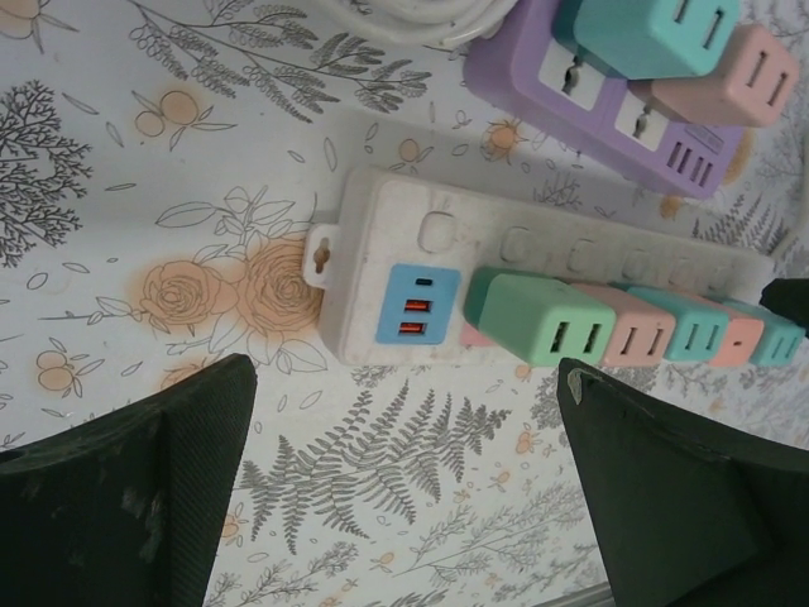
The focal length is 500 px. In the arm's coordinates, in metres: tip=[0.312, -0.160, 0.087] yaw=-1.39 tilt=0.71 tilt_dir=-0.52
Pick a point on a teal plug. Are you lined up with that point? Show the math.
Teal plug: at (532, 315)
Where the gripper would land if lowered vertically: (339, 312)
Error right in the picture: about 0.057 m
Error up in the picture: about 0.003 m
Picture right, in the arm's axes = (cos(yaw), sin(yaw)) = (cos(-1.39), sin(-1.39)) = (0.180, -0.984)
Picture up, in the arm's axes = (-sin(yaw), cos(yaw)) = (0.984, 0.180)
Move = error right * picture right + error up * picture up = 0.057 * (0.180, -0.984) + 0.003 * (0.984, 0.180) = (0.013, -0.056) m
Target = tip + move = (0.312, -0.160) + (0.013, -0.056) = (0.325, -0.216) m
Length of the move = sqrt(0.013^2 + (-0.056)^2) = 0.057 m
Lined up (within 0.02 m)? 0.057 >= 0.02, so no
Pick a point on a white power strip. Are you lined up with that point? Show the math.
White power strip: at (397, 218)
Where the gripper would land if lowered vertically: (339, 312)
Error right in the picture: about 0.023 m
Error up in the picture: about 0.035 m
Picture right, in the arm's axes = (cos(yaw), sin(yaw)) = (cos(-1.39), sin(-1.39)) = (0.180, -0.984)
Picture up, in the arm's axes = (-sin(yaw), cos(yaw)) = (0.984, 0.180)
Move = error right * picture right + error up * picture up = 0.023 * (0.180, -0.984) + 0.035 * (0.984, 0.180) = (0.039, -0.016) m
Target = tip + move = (0.312, -0.160) + (0.039, -0.016) = (0.351, -0.176) m
Length of the move = sqrt(0.039^2 + (-0.016)^2) = 0.042 m
Lined up (within 0.02 m)? 0.042 >= 0.02, so no
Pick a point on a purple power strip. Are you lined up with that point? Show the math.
Purple power strip: at (692, 157)
Where the gripper would land if lowered vertically: (339, 312)
Error right in the picture: about 0.190 m
Error up in the picture: about 0.053 m
Picture right, in the arm's axes = (cos(yaw), sin(yaw)) = (cos(-1.39), sin(-1.39)) = (0.180, -0.984)
Picture up, in the arm's axes = (-sin(yaw), cos(yaw)) = (0.984, 0.180)
Move = error right * picture right + error up * picture up = 0.190 * (0.180, -0.984) + 0.053 * (0.984, 0.180) = (0.086, -0.177) m
Target = tip + move = (0.312, -0.160) + (0.086, -0.177) = (0.398, -0.337) m
Length of the move = sqrt(0.086^2 + (-0.177)^2) = 0.197 m
Lined up (within 0.02 m)? 0.197 >= 0.02, so no
